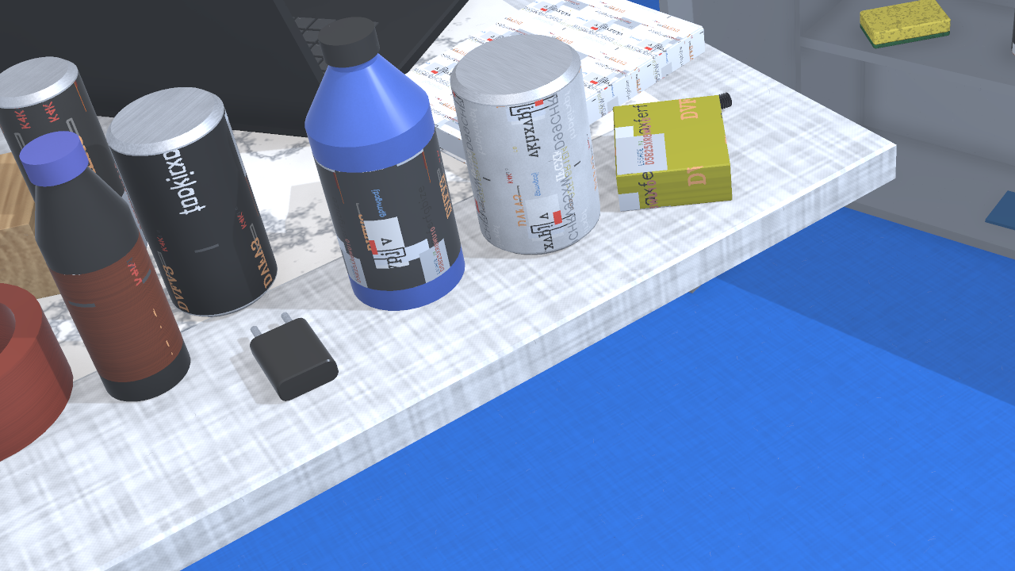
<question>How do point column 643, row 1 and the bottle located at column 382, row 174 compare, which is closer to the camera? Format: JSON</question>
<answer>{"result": "bottle located at column 382, row 174"}</answer>
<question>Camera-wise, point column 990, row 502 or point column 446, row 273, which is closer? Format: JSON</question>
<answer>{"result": "point column 446, row 273"}</answer>
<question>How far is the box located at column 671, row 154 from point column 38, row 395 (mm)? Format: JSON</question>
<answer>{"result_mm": 386}</answer>
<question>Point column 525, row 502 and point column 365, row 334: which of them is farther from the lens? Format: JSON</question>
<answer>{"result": "point column 525, row 502"}</answer>
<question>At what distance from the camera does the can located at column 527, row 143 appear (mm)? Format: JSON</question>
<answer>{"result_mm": 725}</answer>
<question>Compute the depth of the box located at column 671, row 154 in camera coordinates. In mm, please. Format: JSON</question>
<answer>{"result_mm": 790}</answer>
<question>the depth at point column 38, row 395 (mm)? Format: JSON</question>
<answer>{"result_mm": 712}</answer>
